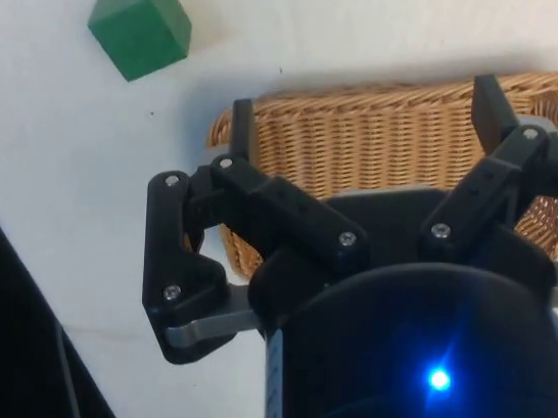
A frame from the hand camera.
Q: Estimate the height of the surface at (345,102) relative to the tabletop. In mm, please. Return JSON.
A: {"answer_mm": 60}
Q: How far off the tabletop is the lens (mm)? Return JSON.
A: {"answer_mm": 438}
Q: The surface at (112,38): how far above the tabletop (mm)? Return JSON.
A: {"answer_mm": 51}
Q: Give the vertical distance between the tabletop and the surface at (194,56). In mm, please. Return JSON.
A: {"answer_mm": 0}
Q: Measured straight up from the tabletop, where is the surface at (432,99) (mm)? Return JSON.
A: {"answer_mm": 56}
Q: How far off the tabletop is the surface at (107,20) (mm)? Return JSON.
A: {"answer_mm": 51}
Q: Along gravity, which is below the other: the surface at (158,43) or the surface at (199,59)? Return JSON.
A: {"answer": "surface at (199,59)"}
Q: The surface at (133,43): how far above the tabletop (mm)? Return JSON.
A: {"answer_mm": 52}
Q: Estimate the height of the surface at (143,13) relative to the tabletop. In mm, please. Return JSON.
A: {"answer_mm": 51}
